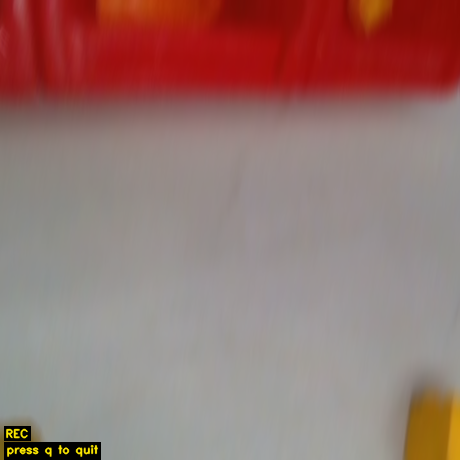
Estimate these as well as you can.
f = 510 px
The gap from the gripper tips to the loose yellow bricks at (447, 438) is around 19.1 cm.
